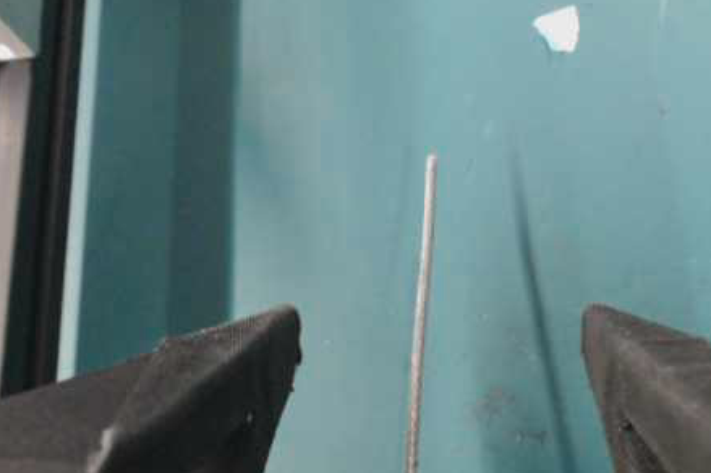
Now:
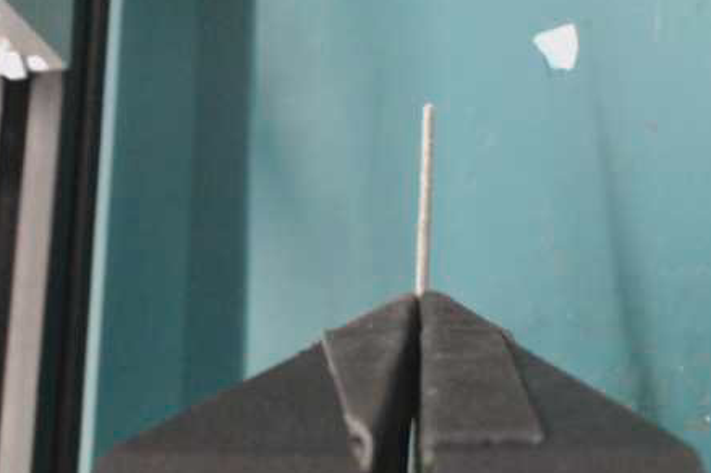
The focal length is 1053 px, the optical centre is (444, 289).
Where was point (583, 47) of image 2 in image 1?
[585, 29]
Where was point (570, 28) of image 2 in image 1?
[572, 10]
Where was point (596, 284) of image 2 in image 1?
[602, 279]
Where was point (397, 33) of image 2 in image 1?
[388, 19]
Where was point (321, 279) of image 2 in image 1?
[310, 279]
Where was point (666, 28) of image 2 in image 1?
[672, 8]
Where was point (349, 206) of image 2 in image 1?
[339, 201]
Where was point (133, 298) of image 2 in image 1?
[112, 303]
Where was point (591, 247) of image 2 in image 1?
[597, 239]
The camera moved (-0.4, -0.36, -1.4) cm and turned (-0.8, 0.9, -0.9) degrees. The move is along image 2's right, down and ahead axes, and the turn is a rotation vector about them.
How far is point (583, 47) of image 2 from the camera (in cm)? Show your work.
In image 1: (585, 29)
Lens distortion: small
With the camera's turn undone = (585, 29) rotated by (0.8, -0.9, 0.9) degrees = (573, 16)
Parallax in y = 16 - 47 = -31 px
Pixels from centre = 16 - 289 = -273 px
Depth = (focal length * move down - pixels from centre * move ahead) / parallax = (1053 * (-0.36) - (-273) * (-1.4)) / (-31) = (-379.08 - 382.2) / (-31) = -761.28 / (-31) = 24.6 cm
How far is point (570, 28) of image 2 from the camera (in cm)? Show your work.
In image 1: (572, 10)
Lens distortion: small
With the camera's turn undone = (572, 10) rotated by (0.8, -0.9, 0.9) degrees = (560, -3)
Parallax in y = -3 - 28 = -31 px
Pixels from centre = -3 - 289 = -292 px
Depth = (focal length * move down - pixels from centre * move ahead) / parallax = (1053 * (-0.36) - (-292) * (-1.4)) / (-31) = (-379.08 - 408.8) / (-31) = -787.88 / (-31) = 25.4 cm
